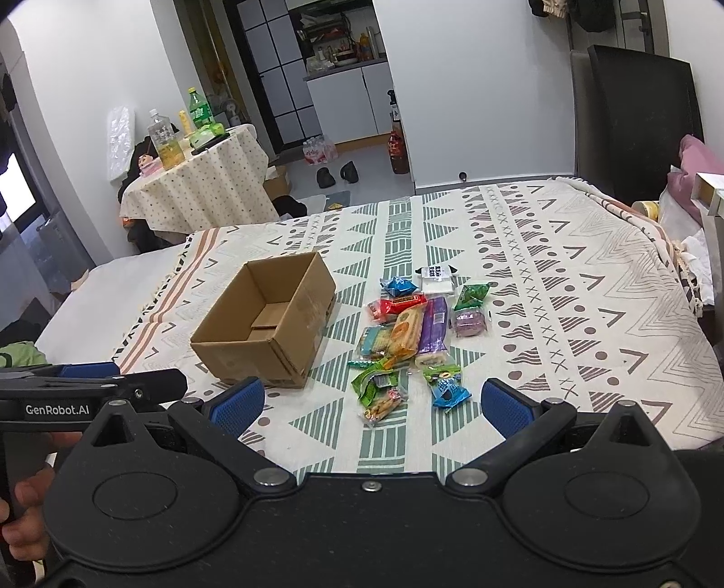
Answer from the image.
From the camera's point of view, which is nearer: the spot at column 288, row 134 or the spot at column 210, row 154? the spot at column 210, row 154
Check which of the spot at column 268, row 75 and the spot at column 383, row 261 is farther from the camera. the spot at column 268, row 75
Work out how far the spot at column 469, row 345 is from the camera's viewpoint. roughly 17 inches
Could you estimate how much farther the spot at column 345, row 118 is from the camera than the spot at column 374, row 285? roughly 80 inches
